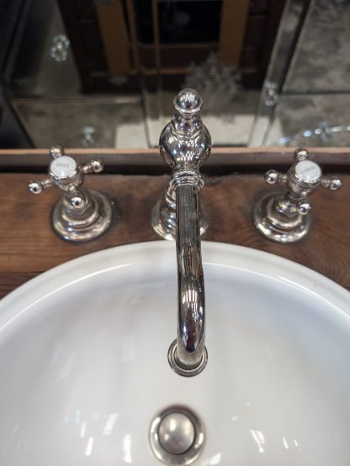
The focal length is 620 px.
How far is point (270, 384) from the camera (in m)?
0.609
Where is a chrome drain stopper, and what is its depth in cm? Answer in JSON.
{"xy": [177, 436], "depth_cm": 61.5}
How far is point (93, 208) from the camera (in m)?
0.627
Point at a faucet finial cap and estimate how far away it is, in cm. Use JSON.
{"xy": [188, 102], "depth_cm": 48.6}
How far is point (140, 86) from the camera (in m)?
0.828
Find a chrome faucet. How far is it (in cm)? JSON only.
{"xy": [185, 187], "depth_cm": 51.1}
